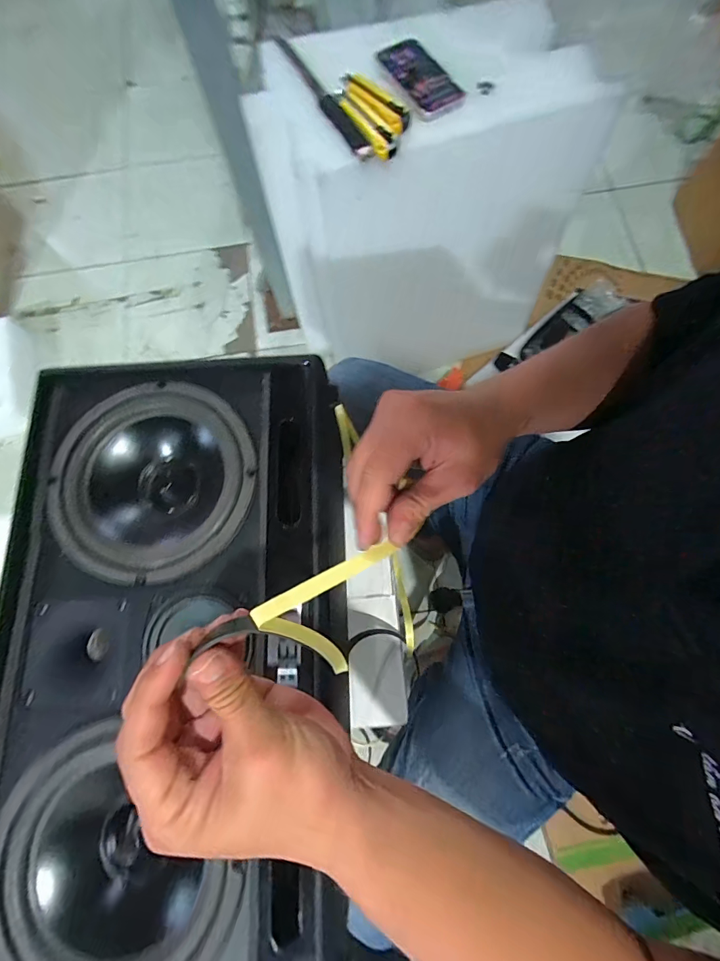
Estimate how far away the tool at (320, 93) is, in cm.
64.0
